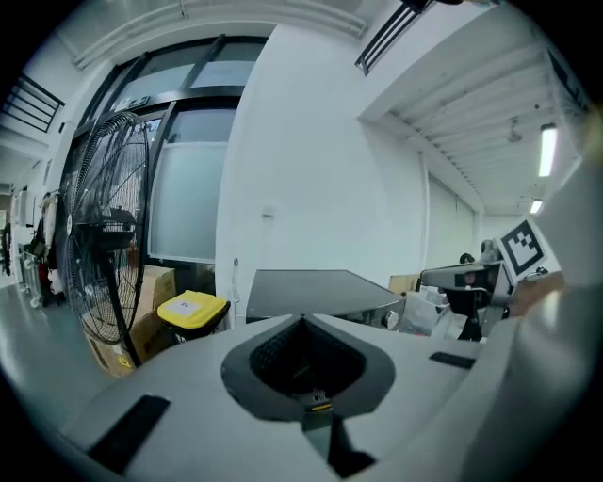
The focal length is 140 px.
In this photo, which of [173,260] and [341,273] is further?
[173,260]

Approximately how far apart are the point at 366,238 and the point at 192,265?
5.952 ft

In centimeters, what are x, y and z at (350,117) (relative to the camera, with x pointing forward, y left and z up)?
(113.2, -53.0, 130.1)

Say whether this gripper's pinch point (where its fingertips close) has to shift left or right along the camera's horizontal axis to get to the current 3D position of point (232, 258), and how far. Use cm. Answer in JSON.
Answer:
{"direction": "left", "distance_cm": 50.4}

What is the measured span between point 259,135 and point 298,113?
16.88 inches

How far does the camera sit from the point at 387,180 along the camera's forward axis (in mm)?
1283

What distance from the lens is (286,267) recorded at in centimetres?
109.3

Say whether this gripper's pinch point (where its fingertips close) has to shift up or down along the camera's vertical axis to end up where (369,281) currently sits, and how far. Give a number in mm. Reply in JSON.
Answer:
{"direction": "down", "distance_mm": 150}

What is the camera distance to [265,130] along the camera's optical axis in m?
0.973

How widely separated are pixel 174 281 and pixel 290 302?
125.1cm

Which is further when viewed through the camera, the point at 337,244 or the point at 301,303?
the point at 337,244

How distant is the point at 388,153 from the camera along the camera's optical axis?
1.275 m

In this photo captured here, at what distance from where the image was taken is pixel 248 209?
1001 millimetres

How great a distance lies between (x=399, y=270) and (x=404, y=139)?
1.639m

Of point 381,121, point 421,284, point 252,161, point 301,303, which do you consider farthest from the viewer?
point 421,284

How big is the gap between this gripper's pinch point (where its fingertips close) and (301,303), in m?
0.338

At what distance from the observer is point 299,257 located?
1111 mm

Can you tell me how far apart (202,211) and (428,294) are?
2634mm

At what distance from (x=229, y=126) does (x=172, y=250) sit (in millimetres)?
1441

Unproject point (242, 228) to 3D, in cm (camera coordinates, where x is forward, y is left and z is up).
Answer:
(100.1, 42.0, 10.8)

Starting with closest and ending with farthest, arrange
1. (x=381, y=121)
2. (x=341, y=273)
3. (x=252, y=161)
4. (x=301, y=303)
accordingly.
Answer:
(x=301, y=303)
(x=341, y=273)
(x=252, y=161)
(x=381, y=121)

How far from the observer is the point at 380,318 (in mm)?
421

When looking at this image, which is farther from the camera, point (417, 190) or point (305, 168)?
point (417, 190)

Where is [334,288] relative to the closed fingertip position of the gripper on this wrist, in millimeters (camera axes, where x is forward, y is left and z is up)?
(467, -138, -141)

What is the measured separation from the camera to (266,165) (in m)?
1.005

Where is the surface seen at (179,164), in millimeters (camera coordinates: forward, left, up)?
(1099, 1249, 821)

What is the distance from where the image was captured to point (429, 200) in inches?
56.68
